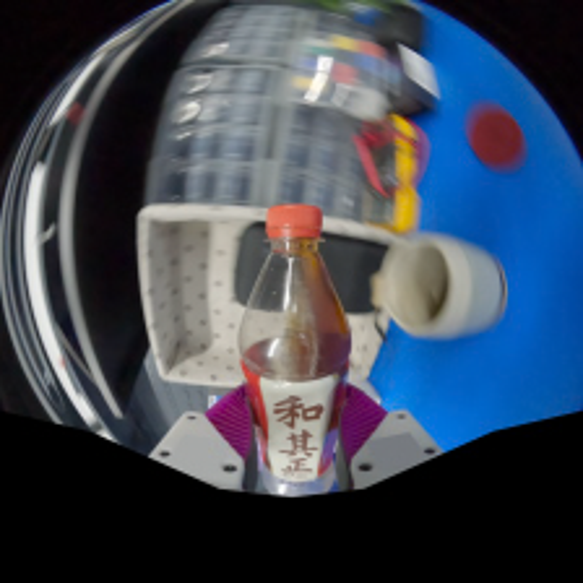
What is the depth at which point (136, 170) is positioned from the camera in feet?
1.185

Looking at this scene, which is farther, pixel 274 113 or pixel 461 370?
pixel 274 113

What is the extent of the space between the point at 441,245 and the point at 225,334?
1.415ft

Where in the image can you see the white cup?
(448,287)

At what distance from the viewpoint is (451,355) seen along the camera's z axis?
0.267 meters

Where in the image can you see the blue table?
(508, 222)

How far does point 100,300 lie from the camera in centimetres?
30.0

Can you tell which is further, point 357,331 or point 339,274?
point 357,331

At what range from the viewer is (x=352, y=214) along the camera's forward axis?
45.4 cm

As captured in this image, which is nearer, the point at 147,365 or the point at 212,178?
the point at 212,178

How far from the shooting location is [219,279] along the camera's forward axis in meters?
0.422

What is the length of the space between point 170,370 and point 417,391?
0.465 metres

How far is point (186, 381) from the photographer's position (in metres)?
0.379

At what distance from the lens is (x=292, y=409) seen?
93mm

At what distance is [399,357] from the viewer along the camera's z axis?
386 millimetres

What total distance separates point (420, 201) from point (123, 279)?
617mm

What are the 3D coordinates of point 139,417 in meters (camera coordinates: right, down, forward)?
(-0.788, 0.654, 0.813)

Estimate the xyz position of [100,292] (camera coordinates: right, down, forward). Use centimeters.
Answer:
(-35.1, 0.5, 30.0)

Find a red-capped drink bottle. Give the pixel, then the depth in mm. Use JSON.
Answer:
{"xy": [290, 352], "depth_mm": 88}

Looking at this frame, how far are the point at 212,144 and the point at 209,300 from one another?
0.308 m
